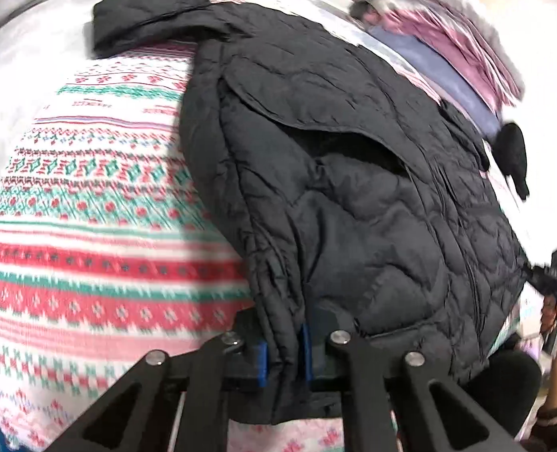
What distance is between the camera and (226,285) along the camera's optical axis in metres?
0.13

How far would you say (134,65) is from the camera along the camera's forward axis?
0.18m

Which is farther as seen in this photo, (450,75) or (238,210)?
(450,75)

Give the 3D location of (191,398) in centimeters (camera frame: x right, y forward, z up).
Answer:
(-2.4, 5.1, -4.6)

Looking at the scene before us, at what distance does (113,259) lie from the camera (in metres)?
0.11

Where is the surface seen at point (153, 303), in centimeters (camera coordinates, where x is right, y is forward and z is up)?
(-6.6, 11.4, -4.0)

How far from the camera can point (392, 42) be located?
609 mm

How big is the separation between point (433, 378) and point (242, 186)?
0.12 metres

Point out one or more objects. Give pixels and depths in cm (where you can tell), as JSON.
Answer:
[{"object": "black quilted hooded jacket", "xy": [354, 170]}, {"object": "patterned bed cover", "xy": [94, 226], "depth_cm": 11.6}]

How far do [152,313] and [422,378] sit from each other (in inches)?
4.88

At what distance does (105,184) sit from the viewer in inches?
5.06

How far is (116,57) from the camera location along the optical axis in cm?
17.6

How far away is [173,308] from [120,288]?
0.03 m

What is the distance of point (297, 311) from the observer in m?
0.10

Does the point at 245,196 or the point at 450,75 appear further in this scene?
the point at 450,75

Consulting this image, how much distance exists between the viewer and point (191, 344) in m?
0.11

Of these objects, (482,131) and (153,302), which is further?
(482,131)

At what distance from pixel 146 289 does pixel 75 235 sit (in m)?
0.06
